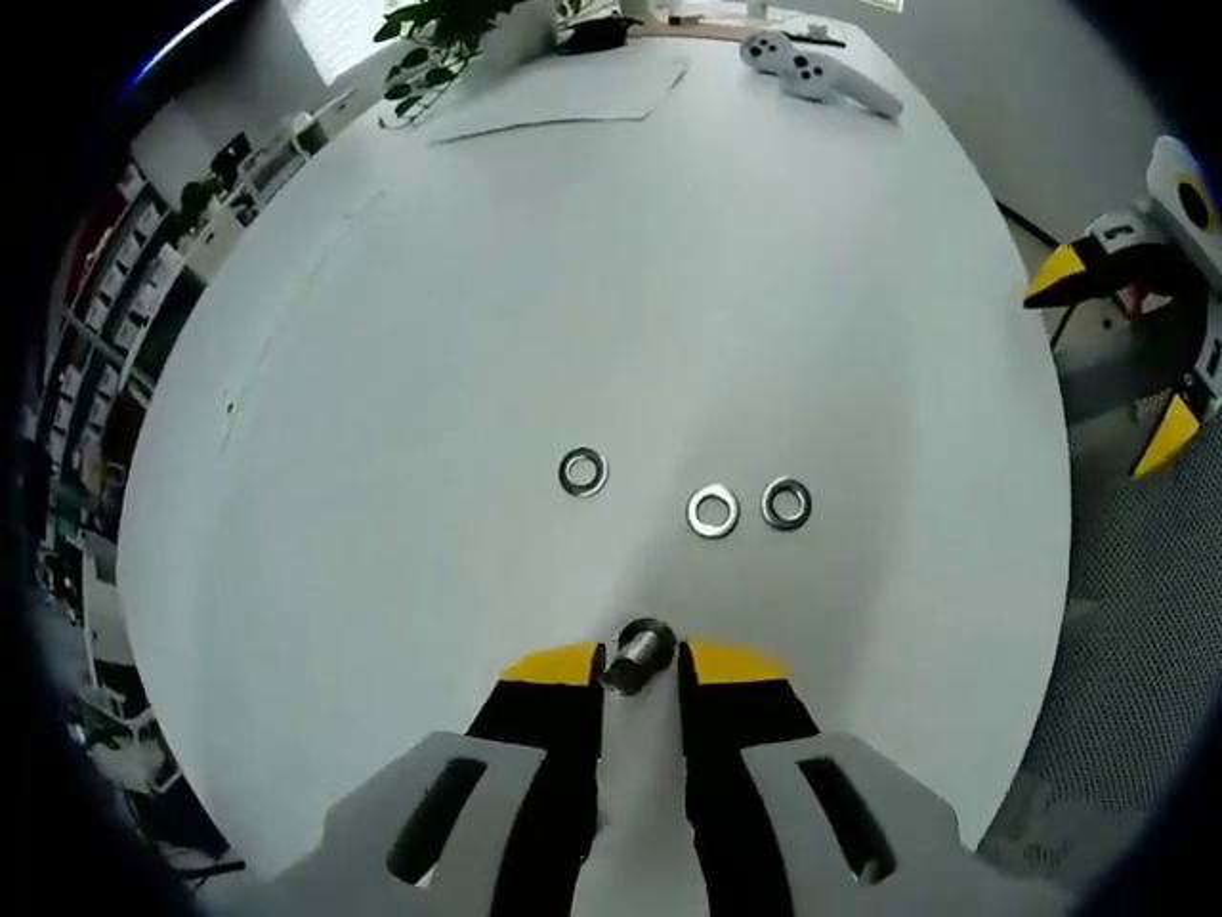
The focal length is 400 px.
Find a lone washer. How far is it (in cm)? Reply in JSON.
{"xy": [583, 470], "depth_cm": 15.7}
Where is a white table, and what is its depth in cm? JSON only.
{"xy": [478, 306], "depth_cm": 19.3}
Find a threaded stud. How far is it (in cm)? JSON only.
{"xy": [636, 654], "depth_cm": 12.1}
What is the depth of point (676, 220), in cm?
19.6
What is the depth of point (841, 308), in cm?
16.6
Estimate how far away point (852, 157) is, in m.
0.209
